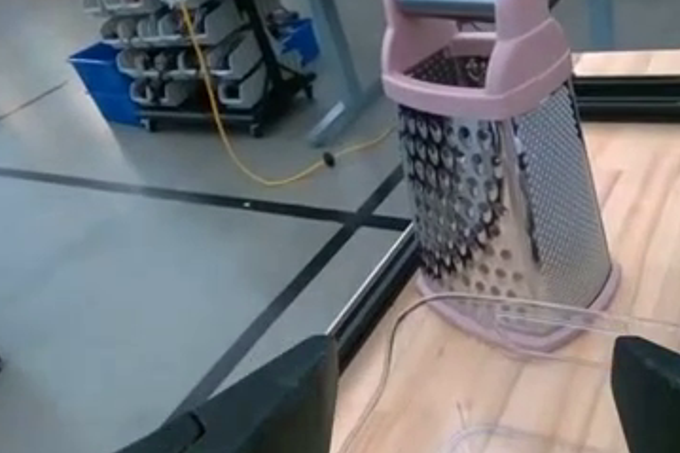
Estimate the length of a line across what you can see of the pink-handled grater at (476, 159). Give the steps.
Actual size ≈ 12.0 cm
Edges: (407, 172), (582, 140)
Size in pixels = √((582 - 407)² + (172 - 140)²) = 178 px
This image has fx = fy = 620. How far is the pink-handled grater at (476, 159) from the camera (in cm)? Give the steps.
Distance = focal length × actual size / size in pixels = 620 × 12.0 / 178 = 41.8 cm
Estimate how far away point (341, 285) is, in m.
1.941
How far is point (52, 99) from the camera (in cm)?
411.0
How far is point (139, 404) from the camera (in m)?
1.721
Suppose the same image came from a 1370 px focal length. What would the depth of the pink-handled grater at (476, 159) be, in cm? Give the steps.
Distance = focal length × actual size / size in pixels = 1370 × 12.0 / 178 = 92.4 cm
